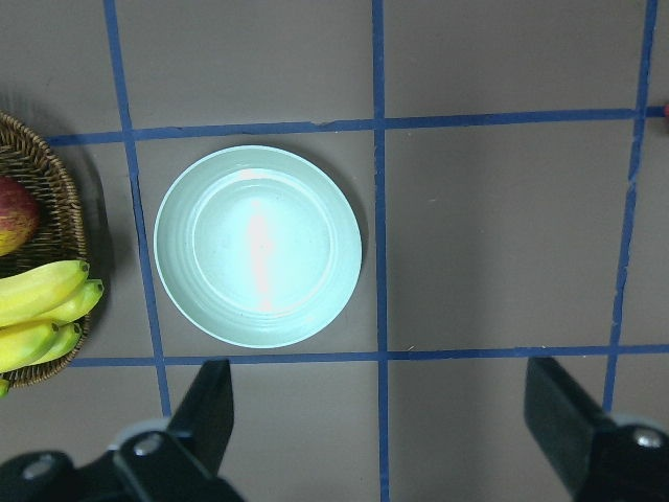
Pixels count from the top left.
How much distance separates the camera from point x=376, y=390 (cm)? 53 cm.
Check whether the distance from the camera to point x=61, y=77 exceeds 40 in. Nope.
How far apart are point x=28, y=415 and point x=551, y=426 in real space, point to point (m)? 0.60 m.
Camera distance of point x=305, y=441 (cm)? 54 cm.
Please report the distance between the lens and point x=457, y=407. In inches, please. 21 in.
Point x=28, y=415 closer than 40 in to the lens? Yep.
